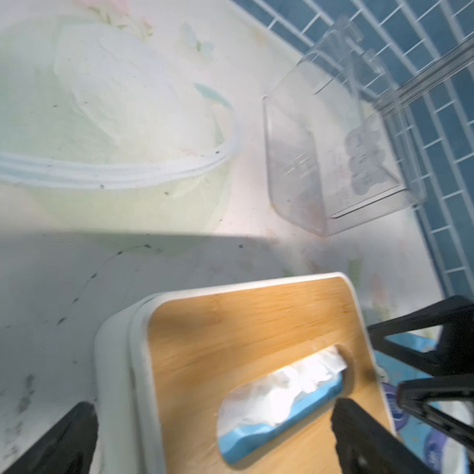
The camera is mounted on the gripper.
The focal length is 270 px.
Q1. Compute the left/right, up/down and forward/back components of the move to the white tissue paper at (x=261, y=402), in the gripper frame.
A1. Right 23 mm, down 31 mm, forward 23 mm

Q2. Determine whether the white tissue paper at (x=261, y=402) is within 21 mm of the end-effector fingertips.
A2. No

